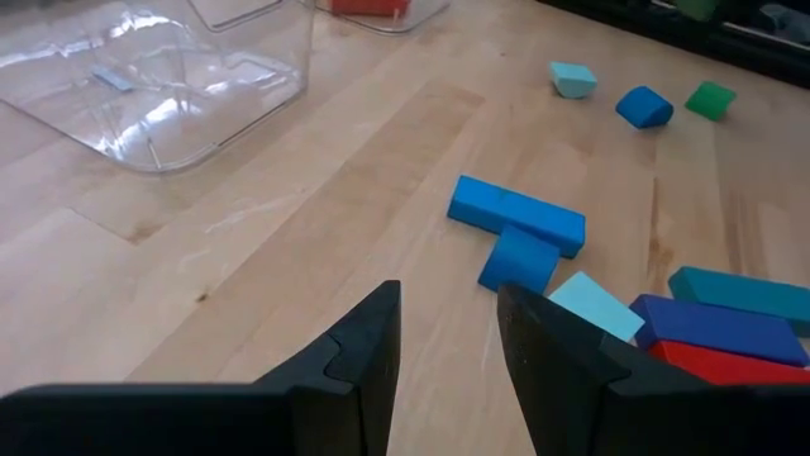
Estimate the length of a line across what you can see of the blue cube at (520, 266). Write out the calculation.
True span ≈ 3.0 cm
Endpoints: (491, 253), (549, 280)
Span in pixels = √((549 - 491)² + (280 - 253)²) = 64 px
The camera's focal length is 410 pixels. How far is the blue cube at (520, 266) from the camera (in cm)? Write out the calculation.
Distance = focal length × true span / span in pixels = 410 × 3.0 / 64 = 19.2 cm
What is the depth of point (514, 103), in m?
0.337
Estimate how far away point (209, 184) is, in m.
0.225
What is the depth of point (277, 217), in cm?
21.7
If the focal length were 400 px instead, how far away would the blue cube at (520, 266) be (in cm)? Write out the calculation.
Distance = focal length × true span / span in pixels = 400 × 3.0 / 64 = 18.8 cm
